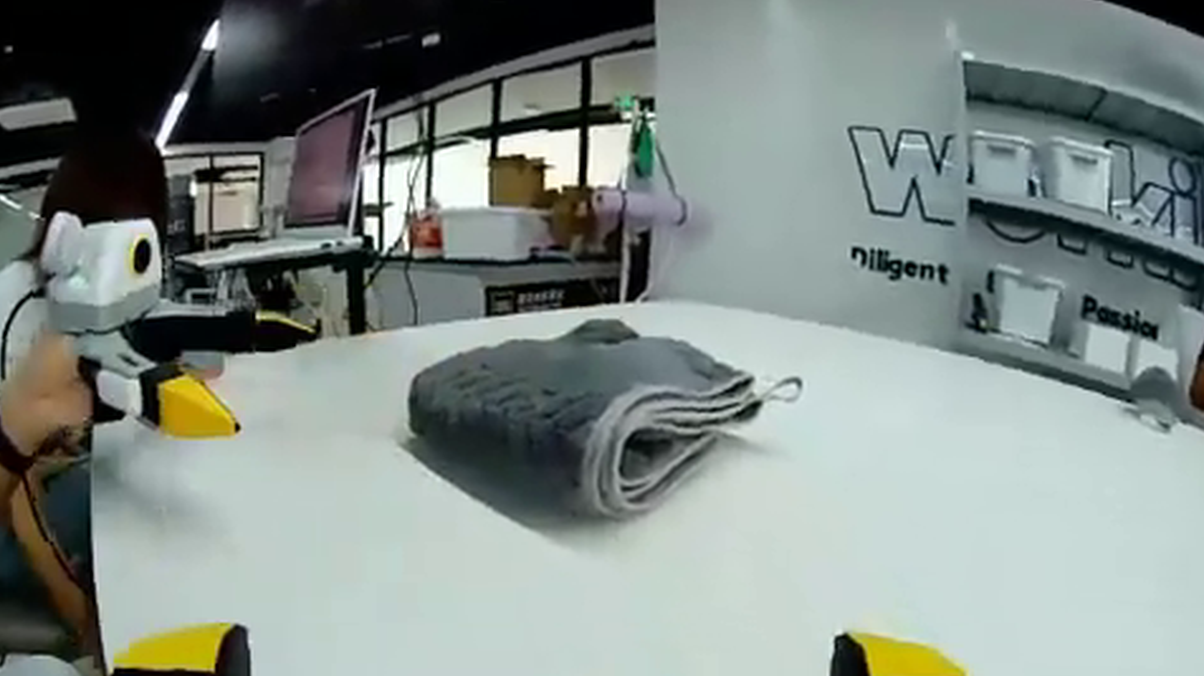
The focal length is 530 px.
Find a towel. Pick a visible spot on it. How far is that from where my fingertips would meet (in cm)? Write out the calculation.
Where the fingertips would meet: at (586, 601), depth ≈ 12.8 cm
Towel: at (577, 411), depth ≈ 26.2 cm
Ahead = object depth − fingertip depth = 26.2 − 12.8 = 13.4 cm
Right of the fingertips ≈ 0.6 cm
Down from the fingertips ≈ -4.2 cm
Distance = √(ahead² + right² + down²) = √(13.4² + 0.6² + (-4.2)²) = 14.1 cm
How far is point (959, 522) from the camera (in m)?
0.252
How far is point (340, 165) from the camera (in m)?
0.779
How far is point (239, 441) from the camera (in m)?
0.344
